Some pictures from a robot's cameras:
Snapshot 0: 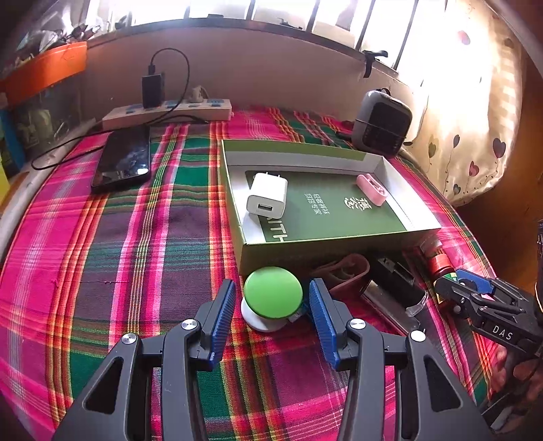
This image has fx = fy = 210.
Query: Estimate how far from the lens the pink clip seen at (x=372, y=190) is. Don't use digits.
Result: twenty-four centimetres
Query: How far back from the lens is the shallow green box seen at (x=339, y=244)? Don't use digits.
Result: fifteen centimetres
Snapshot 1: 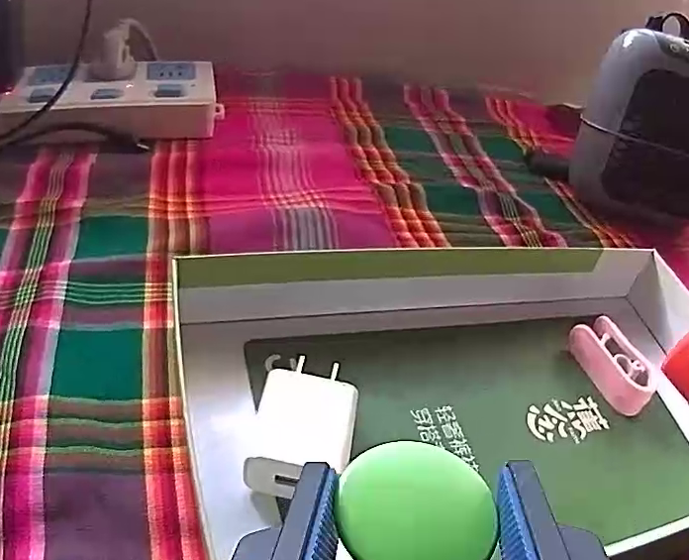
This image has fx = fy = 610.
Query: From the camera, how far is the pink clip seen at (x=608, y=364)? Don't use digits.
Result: twenty-five centimetres
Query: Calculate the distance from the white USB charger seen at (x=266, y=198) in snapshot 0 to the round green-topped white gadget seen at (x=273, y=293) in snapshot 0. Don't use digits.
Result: nine centimetres
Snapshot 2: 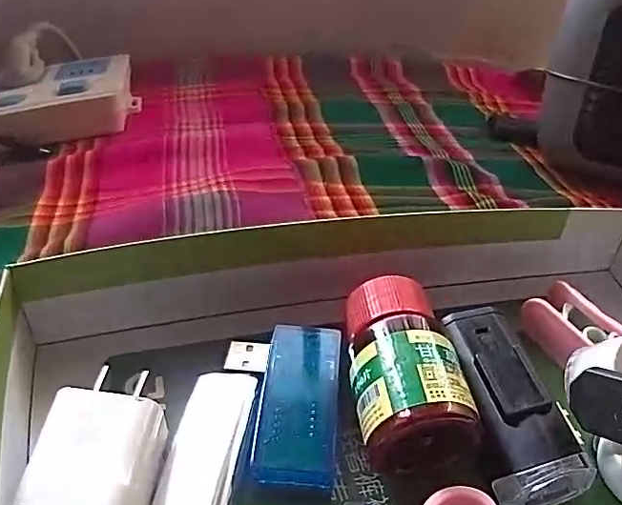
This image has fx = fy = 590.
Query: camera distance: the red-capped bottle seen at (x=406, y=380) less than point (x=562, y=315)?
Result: yes
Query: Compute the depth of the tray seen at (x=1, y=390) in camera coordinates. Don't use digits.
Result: fifteen centimetres
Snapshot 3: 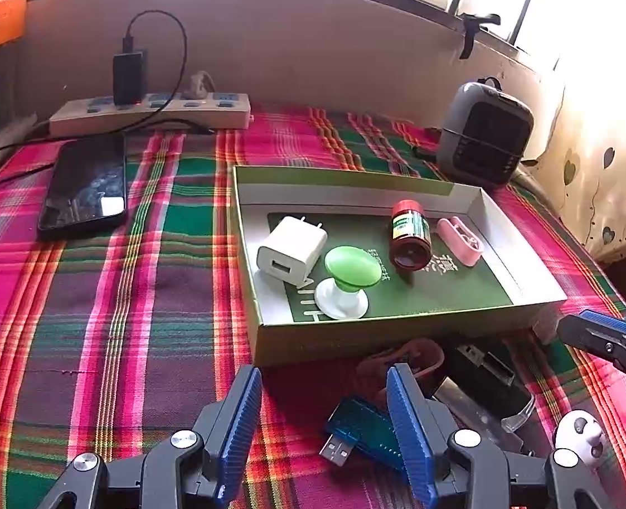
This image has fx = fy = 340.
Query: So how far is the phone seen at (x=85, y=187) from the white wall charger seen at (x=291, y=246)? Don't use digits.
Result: nineteen centimetres
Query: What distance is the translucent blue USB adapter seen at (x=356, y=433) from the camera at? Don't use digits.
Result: fourteen centimetres
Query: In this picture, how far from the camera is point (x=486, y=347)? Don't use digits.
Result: twenty-one centimetres
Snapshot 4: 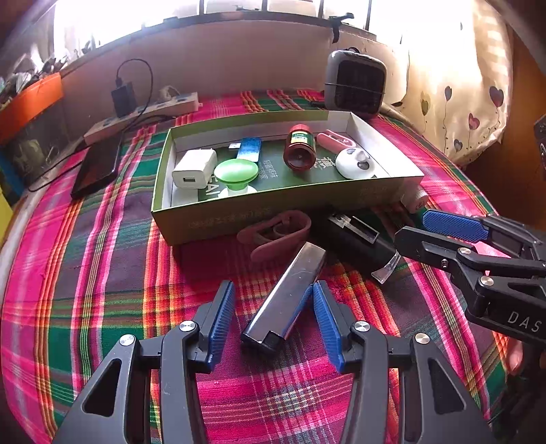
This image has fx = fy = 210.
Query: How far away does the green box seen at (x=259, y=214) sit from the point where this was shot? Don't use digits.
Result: fourteen centimetres
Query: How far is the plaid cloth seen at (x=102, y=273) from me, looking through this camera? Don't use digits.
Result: thirteen centimetres
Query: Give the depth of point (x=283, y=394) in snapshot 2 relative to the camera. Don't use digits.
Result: sixteen centimetres
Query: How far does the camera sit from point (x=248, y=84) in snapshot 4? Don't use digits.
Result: forty-one centimetres
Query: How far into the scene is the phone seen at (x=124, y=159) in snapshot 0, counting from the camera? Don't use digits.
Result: twenty centimetres
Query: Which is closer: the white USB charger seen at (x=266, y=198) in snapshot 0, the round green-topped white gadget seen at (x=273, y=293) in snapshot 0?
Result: the round green-topped white gadget
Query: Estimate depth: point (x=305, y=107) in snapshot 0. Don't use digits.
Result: forty-six centimetres
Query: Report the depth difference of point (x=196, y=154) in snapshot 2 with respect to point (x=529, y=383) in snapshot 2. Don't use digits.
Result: fifteen centimetres
